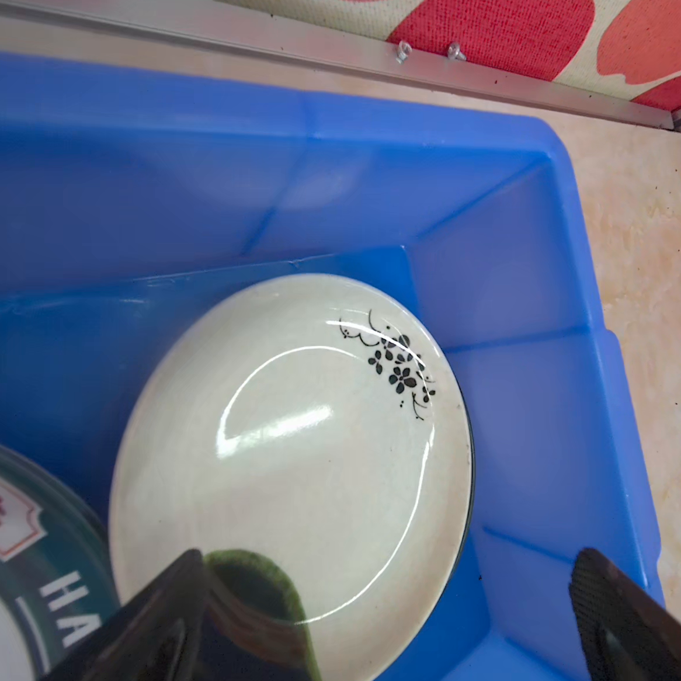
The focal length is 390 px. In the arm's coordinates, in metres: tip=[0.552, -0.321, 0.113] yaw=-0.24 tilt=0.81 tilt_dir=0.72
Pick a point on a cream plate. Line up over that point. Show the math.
Cream plate: pixel (296, 463)
Where the gripper would land: (288, 506)
Error right in the image ≈ 0.002 m
Error up in the image ≈ 0.016 m
Image right, in the arm's axes = (cos(yaw), sin(yaw)) = (cos(-0.24), sin(-0.24)) = (0.971, -0.238)
Image up, in the arm's axes = (-sin(yaw), cos(yaw)) = (0.238, 0.971)
Move = error right × image right + error up × image up = 0.002 × (0.971, -0.238) + 0.016 × (0.238, 0.971) = (0.006, 0.015) m
Goal = tip + move = (0.552, -0.321) + (0.006, 0.015) = (0.558, -0.306) m
Distance to move = √(0.006² + 0.015²) = 0.016 m
Lined up before moving (within 0.02 m)? 0.016 < 0.02, so yes
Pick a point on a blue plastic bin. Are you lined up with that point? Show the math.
Blue plastic bin: pixel (62, 200)
Where the gripper would land: (288, 506)
Error right in the image ≈ -0.073 m
Error up in the image ≈ 0.078 m
Image right, in the arm's axes = (cos(yaw), sin(yaw)) = (cos(-0.24), sin(-0.24)) = (0.971, -0.238)
Image up, in the arm's axes = (-sin(yaw), cos(yaw)) = (0.238, 0.971)
Move = error right × image right + error up × image up = -0.073 × (0.971, -0.238) + 0.078 × (0.238, 0.971) = (-0.052, 0.093) m
Goal = tip + move = (0.552, -0.321) + (-0.052, 0.093) = (0.500, -0.228) m
Distance to move = √((-0.052)² + 0.093²) = 0.107 m
Lined up (within 0.02 m)? 0.107 ≥ 0.02, so no
